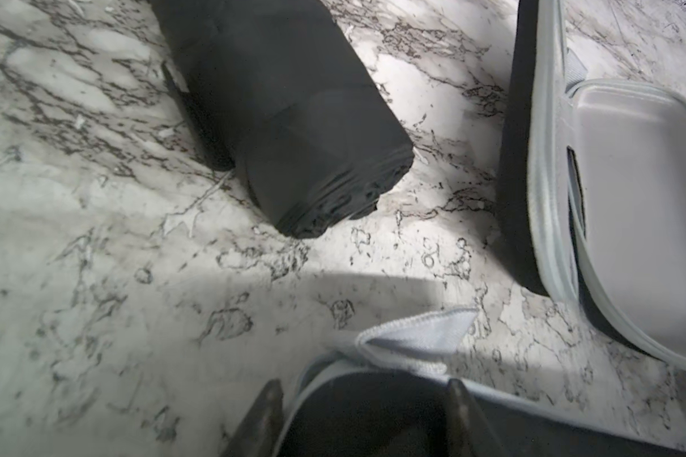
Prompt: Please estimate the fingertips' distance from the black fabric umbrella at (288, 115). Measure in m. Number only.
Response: 0.072

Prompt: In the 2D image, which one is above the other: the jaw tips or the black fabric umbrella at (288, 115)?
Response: the black fabric umbrella at (288, 115)

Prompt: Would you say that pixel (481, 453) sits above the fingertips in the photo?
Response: no

